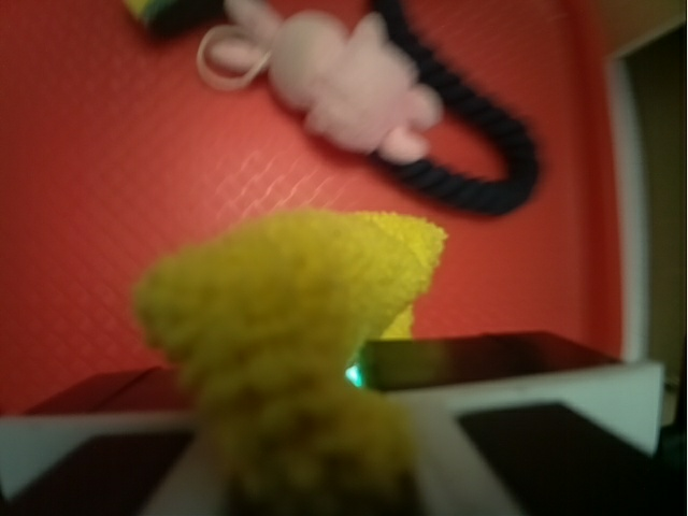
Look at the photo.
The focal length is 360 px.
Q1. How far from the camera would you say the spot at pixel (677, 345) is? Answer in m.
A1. That's 0.201 metres.

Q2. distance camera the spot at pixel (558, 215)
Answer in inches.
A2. The depth is 7.9 inches.

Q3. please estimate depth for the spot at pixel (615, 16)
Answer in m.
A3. Estimated at 0.178 metres.

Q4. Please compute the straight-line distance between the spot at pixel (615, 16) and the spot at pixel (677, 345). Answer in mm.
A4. The distance is about 205 millimetres.

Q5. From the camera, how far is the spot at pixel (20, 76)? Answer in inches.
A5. 5.9 inches from the camera.

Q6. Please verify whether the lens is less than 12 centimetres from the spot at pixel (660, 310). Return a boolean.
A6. false

